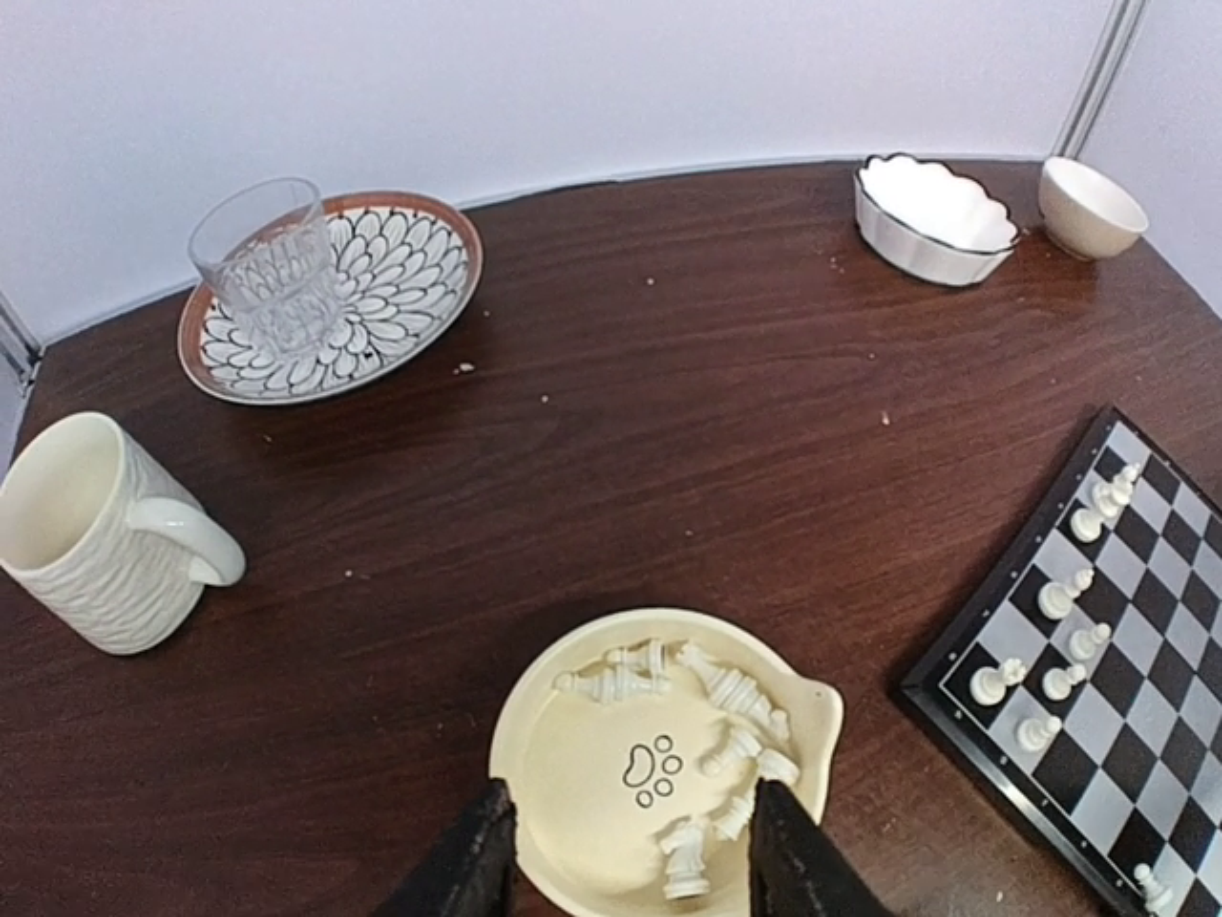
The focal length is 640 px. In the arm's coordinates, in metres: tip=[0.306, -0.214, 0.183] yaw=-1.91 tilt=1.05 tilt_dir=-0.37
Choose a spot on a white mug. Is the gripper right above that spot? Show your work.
White mug: pixel (107, 539)
Going straight down, the gripper lands at: (613, 851)
Offset right in the picture ≈ -0.223 m
Offset up in the picture ≈ 0.091 m
Picture right, in the arm's axes = (cos(yaw), sin(yaw)) = (cos(-1.91), sin(-1.91)) = (-0.333, -0.943)
Picture up, in the arm's axes = (-sin(yaw), cos(yaw)) = (0.943, -0.333)
Move = offset right × picture right + offset up × picture up = -0.223 × (-0.333, -0.943) + 0.091 × (0.943, -0.333) = (0.160, 0.180) m
New position = tip + move = (0.306, -0.214) + (0.160, 0.180) = (0.466, -0.034) m
Length of the move = √(0.160² + 0.180²) = 0.241 m
Lined up (within 0.02 m)? 0.241 ≥ 0.02, so no
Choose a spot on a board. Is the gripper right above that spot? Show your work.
Board: pixel (1121, 793)
Going straight down, the gripper lands at: (613, 851)
Offset right in the picture ≈ 0.245 m
Offset up in the picture ≈ -0.005 m, ignoring height (the point only appears above the landing spot because of the viewpoint)
Picture right, in the arm's axes = (cos(yaw), sin(yaw)) = (cos(-1.91), sin(-1.91)) = (-0.333, -0.943)
Picture up, in the arm's axes = (-sin(yaw), cos(yaw)) = (0.943, -0.333)
Move = offset right × picture right + offset up × picture up = 0.245 × (-0.333, -0.943) + (-0.005) × (0.943, -0.333) = (-0.086, -0.229) m
New position = tip + move = (0.306, -0.214) + (-0.086, -0.229) = (0.220, -0.443) m
Length of the move = √((-0.086)² + (-0.229)²) = 0.245 m
Lined up (within 0.02 m)? 0.245 ≥ 0.02, so no
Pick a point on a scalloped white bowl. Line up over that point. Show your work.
Scalloped white bowl: pixel (936, 243)
Going straight down, the gripper lands at: (613, 851)
Offset right in the picture ≈ 0.221 m
Offset up in the picture ≈ 0.356 m
Picture right, in the arm's axes = (cos(yaw), sin(yaw)) = (cos(-1.91), sin(-1.91)) = (-0.333, -0.943)
Picture up, in the arm's axes = (-sin(yaw), cos(yaw)) = (0.943, -0.333)
Move = offset right × picture right + offset up × picture up = 0.221 × (-0.333, -0.943) + 0.356 × (0.943, -0.333) = (0.262, -0.327) m
New position = tip + move = (0.306, -0.214) + (0.262, -0.327) = (0.568, -0.541) m
Length of the move = √(0.262² + (-0.327)²) = 0.419 m
Lined up before moving (within 0.02 m)? 0.419 ≥ 0.02, so no
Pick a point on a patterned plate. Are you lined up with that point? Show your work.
Patterned plate: pixel (409, 253)
Going straight down, the gripper lands at: (613, 851)
Offset right in the picture ≈ -0.149 m
Offset up in the picture ≈ 0.357 m
Picture right, in the arm's axes = (cos(yaw), sin(yaw)) = (cos(-1.91), sin(-1.91)) = (-0.333, -0.943)
Picture up, in the arm's axes = (-sin(yaw), cos(yaw)) = (0.943, -0.333)
Move = offset right × picture right + offset up × picture up = -0.149 × (-0.333, -0.943) + 0.357 × (0.943, -0.333) = (0.386, 0.022) m
New position = tip + move = (0.306, -0.214) + (0.386, 0.022) = (0.692, -0.192) m
Length of the move = √(0.386² + 0.022²) = 0.387 m
Lined up (within 0.02 m)? 0.387 ≥ 0.02, so no
